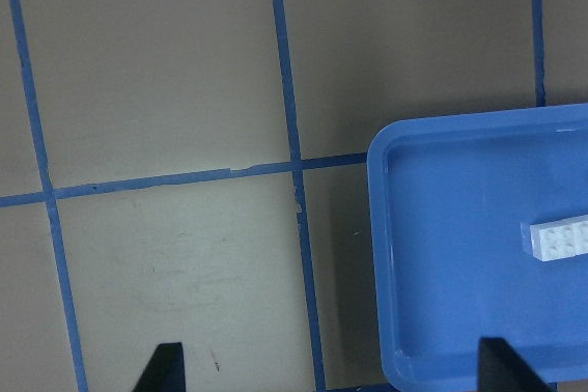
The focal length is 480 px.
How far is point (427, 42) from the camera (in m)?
0.455
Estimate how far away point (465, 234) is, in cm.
47.6
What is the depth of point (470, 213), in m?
0.474
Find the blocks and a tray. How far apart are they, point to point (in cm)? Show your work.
Blocks: at (569, 236), depth: about 45.9 cm
Tray: at (444, 270), depth: about 48.0 cm
Offset across the image: about 11.9 cm
Depth offset = 48.0 - 45.9 = 2.1 cm
Total distance = sqrt(offset across the image^2 + depth offset^2) = sqrt(11.9^2 + 2.1^2) = 12.1 cm
